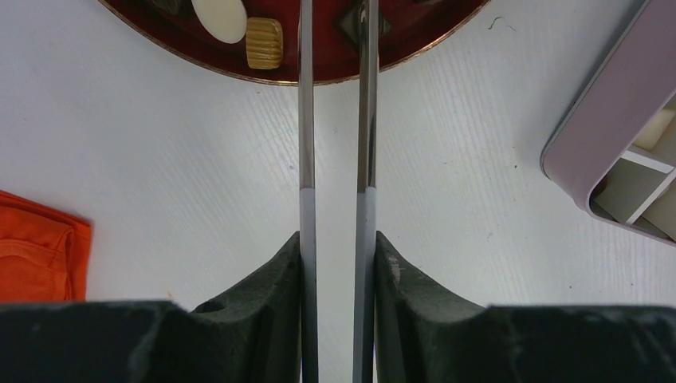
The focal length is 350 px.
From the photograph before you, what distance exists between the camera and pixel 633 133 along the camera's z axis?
18.8cm

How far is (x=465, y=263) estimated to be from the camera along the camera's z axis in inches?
11.64

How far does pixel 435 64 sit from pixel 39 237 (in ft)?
1.024

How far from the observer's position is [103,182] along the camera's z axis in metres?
0.260

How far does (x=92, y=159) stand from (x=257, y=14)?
164 mm

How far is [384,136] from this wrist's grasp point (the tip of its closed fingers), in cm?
12.0

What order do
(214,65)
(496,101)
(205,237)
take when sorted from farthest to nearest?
(205,237)
(496,101)
(214,65)

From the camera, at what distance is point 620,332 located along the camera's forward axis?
0.033 metres

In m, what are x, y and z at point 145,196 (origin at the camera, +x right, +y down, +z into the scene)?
(-0.154, 0.003, 0.266)

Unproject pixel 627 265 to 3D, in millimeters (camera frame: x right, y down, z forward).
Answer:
(249, 64, 299)

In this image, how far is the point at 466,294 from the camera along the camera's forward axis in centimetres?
31.0

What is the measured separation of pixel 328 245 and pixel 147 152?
0.508ft

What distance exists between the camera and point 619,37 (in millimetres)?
223

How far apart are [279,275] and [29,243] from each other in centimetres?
26.8

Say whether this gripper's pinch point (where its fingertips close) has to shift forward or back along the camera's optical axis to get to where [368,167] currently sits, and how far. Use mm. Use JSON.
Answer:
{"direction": "back", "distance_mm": 32}

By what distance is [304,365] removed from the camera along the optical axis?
113 millimetres

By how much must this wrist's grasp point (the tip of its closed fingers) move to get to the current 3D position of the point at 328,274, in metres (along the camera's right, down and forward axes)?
(-0.011, 0.052, 0.148)

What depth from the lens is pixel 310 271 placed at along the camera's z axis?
117 millimetres

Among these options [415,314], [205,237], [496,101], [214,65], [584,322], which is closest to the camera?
[584,322]

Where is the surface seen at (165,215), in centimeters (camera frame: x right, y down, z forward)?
(-14.2, 1.8, 27.3)

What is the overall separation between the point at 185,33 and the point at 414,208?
0.655 feet

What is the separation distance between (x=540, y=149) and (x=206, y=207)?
0.258 m

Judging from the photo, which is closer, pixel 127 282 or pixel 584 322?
pixel 584 322

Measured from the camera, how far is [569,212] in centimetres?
27.7

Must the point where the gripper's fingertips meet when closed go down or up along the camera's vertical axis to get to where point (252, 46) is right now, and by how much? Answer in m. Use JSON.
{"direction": "up", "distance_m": 0.103}

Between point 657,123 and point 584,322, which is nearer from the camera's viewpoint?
point 584,322

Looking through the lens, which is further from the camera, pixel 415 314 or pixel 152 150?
pixel 152 150
